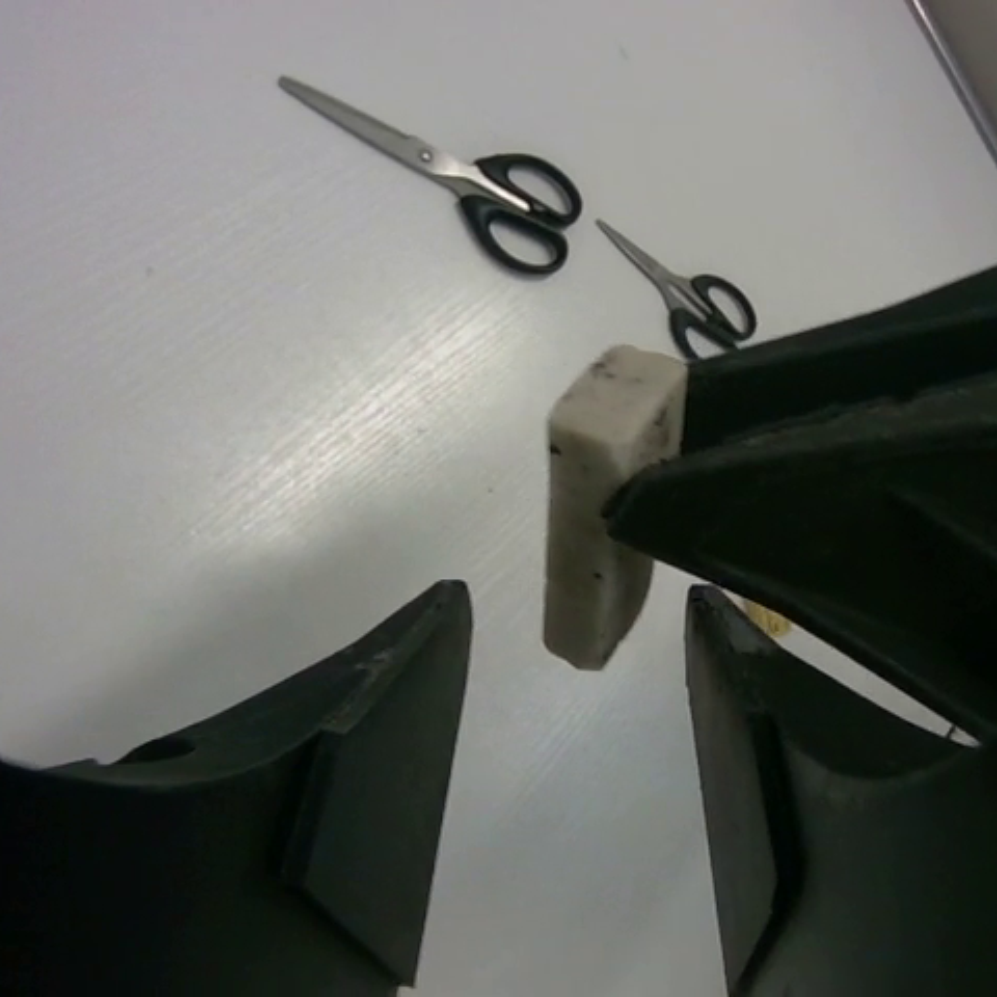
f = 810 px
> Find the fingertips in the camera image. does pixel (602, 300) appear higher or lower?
higher
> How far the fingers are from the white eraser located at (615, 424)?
56 mm
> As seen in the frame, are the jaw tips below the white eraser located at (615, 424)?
yes
